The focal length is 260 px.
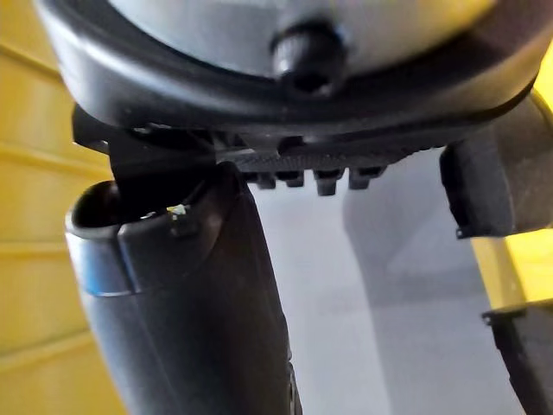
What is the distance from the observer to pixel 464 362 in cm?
19.1

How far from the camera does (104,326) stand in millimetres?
59

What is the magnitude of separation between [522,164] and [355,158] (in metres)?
0.119

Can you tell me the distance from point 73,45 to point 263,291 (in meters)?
0.070

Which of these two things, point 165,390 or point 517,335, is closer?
point 165,390

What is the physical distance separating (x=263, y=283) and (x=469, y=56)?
0.071m

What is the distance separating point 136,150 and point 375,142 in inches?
2.50

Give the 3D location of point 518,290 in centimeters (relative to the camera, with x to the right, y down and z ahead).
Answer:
(12.2, 4.0, 13.4)

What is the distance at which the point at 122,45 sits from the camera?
0.167 ft

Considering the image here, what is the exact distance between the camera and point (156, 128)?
0.207 feet

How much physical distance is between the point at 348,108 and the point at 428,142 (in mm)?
29

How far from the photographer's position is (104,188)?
6.5cm

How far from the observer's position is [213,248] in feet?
0.201

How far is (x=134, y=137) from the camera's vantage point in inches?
2.55

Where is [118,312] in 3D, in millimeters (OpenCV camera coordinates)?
(-36, 22, 57)

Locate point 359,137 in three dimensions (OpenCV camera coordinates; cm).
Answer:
(2.1, -2.1, 7.3)

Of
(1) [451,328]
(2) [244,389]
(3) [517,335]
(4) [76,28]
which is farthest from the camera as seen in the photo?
(1) [451,328]

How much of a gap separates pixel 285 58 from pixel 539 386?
0.167m

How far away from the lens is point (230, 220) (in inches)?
2.64

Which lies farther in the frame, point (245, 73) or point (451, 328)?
point (451, 328)

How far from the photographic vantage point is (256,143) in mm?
69

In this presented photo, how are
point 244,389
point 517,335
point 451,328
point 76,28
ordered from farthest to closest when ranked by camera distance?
point 451,328 → point 517,335 → point 244,389 → point 76,28

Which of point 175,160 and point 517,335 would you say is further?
point 517,335
